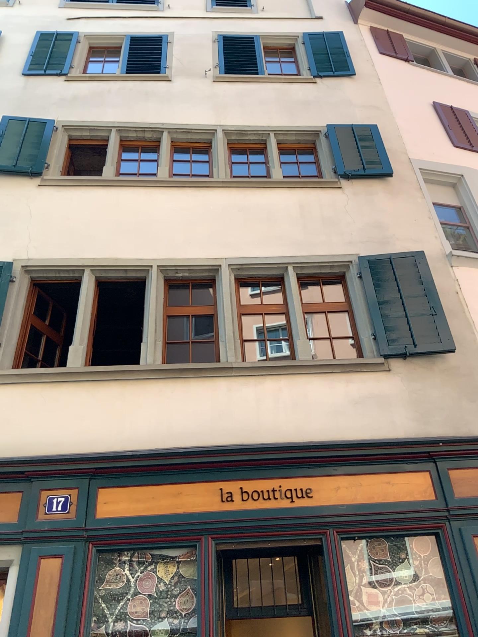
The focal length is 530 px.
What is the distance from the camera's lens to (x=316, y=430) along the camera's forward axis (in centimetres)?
491

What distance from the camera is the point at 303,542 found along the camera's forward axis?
173 inches

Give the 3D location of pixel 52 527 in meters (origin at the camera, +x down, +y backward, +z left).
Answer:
(1.74, -4.39, 1.55)

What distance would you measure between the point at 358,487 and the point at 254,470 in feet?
3.02

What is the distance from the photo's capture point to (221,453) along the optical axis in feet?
15.5

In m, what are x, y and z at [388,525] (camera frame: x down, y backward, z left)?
(1.75, -4.49, -1.25)

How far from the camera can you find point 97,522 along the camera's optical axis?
175 inches

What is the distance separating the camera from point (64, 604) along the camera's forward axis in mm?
4102

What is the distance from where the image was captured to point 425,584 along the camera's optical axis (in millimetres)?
4312

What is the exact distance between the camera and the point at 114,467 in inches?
182

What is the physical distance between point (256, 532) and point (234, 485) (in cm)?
43

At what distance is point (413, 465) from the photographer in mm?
4699

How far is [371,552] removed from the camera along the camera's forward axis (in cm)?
442

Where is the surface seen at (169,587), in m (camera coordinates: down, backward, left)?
(2.20, -4.32, 0.57)

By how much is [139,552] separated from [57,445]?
118cm
